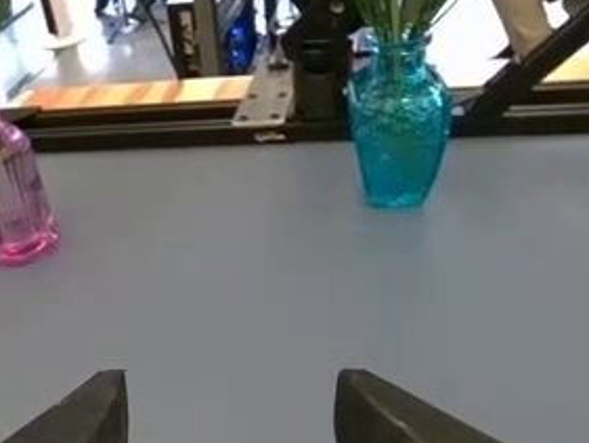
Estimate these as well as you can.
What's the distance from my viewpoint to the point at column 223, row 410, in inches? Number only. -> 15.0
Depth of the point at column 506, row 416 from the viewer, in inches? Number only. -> 14.6
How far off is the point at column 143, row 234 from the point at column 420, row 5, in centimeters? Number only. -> 26.1
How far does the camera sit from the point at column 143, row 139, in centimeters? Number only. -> 68.2
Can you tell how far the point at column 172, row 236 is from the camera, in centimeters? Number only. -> 54.2
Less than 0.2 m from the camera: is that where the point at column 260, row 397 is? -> no
